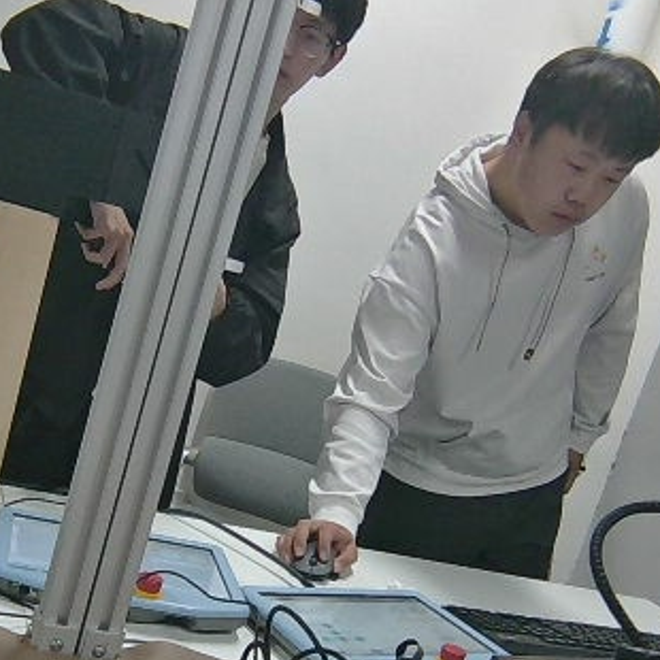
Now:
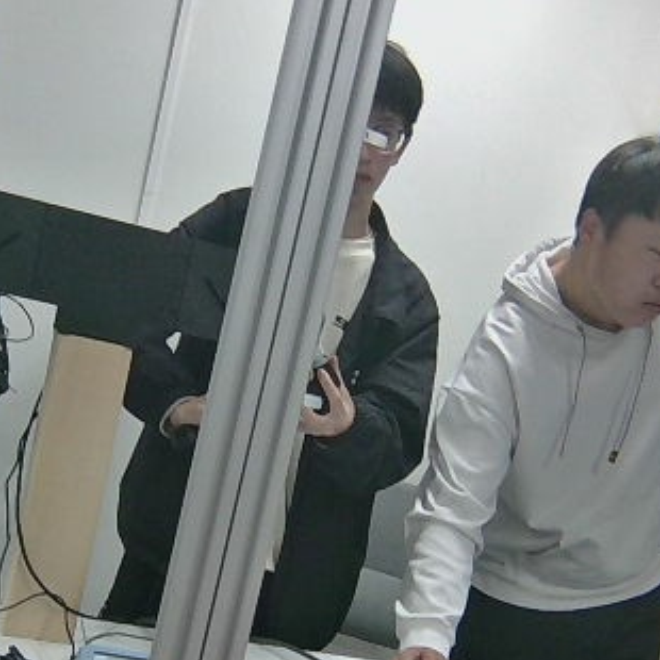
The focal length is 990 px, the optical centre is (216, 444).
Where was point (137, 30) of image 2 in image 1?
out of view
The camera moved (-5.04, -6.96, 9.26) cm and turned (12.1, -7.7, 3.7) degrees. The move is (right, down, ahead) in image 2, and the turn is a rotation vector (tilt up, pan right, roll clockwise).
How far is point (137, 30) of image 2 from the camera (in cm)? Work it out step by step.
In image 1: out of view, so can't triangulate
Depth by eye ≈ 224.1 cm
